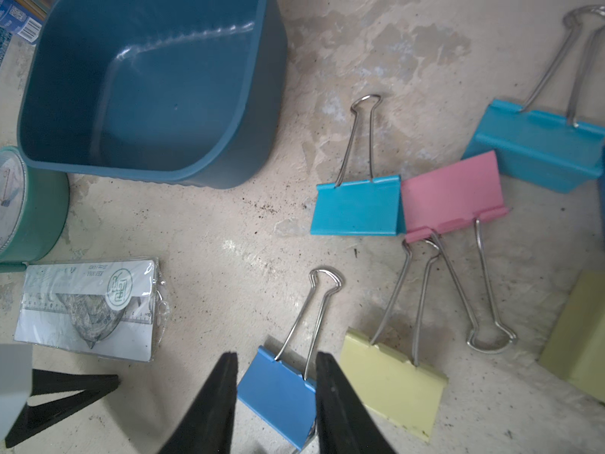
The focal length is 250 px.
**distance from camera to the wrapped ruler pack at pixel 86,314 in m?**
0.241 m

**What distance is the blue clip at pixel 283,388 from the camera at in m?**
0.165 m

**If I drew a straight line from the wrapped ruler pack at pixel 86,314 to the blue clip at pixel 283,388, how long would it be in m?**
0.225 m

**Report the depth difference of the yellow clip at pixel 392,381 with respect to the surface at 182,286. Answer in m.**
-0.071 m

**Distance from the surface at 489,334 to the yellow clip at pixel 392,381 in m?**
0.060 m

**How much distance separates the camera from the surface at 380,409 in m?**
0.142 m

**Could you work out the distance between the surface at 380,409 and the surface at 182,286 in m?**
0.168 m

